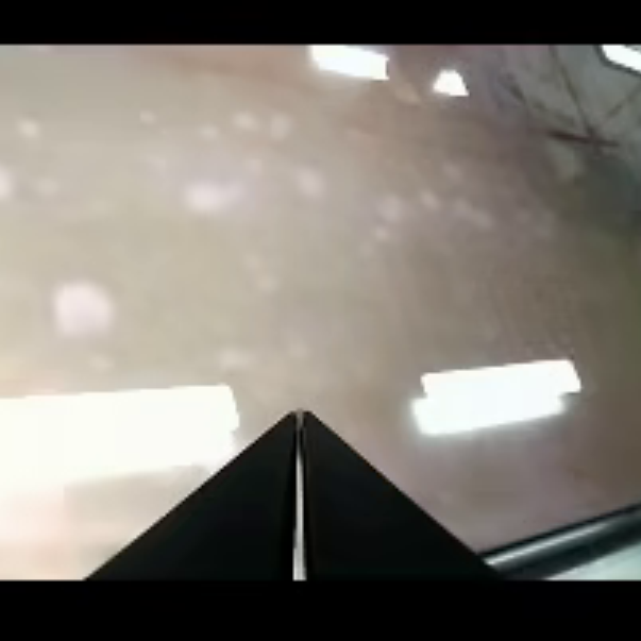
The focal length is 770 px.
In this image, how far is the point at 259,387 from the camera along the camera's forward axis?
445mm

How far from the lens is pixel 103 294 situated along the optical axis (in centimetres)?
40.8

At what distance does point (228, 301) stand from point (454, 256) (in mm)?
216

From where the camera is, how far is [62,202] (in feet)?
1.357

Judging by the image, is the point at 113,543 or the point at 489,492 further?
the point at 489,492

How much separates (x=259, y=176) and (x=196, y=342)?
0.137m

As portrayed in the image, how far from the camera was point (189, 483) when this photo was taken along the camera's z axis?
393mm

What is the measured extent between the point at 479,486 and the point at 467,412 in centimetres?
5.1

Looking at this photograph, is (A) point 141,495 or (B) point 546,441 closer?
(A) point 141,495

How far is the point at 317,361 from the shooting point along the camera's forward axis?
47.8 cm

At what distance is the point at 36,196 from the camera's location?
406 mm

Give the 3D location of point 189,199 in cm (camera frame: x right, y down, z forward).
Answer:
(-8.0, -7.4, 46.7)

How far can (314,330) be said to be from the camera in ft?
1.597

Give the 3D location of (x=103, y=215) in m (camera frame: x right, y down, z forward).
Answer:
(-0.122, -0.059, 0.426)

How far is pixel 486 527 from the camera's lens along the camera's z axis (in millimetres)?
520

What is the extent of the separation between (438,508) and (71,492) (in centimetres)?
23.8

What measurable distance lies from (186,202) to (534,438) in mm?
308

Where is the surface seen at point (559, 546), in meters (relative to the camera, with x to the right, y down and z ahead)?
(0.168, 0.159, 0.543)

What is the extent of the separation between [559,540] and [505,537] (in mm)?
47

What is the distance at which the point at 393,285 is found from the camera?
54.5 cm
